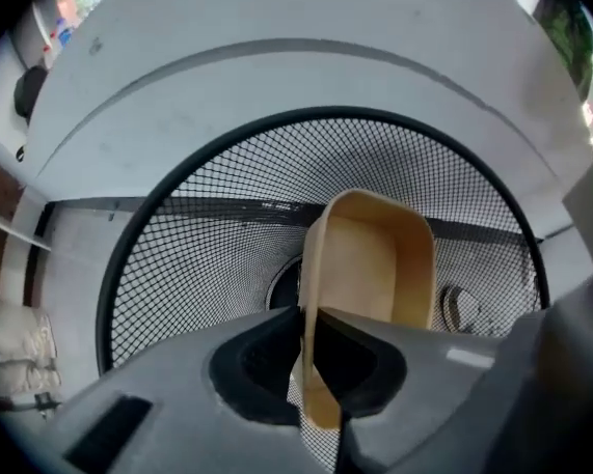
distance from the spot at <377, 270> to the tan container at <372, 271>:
0.6 cm
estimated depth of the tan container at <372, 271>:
13.7 cm
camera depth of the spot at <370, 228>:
14.1 cm
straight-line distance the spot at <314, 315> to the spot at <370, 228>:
9.7 cm
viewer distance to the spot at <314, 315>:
9.1 cm
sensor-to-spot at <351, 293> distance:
13.4 cm
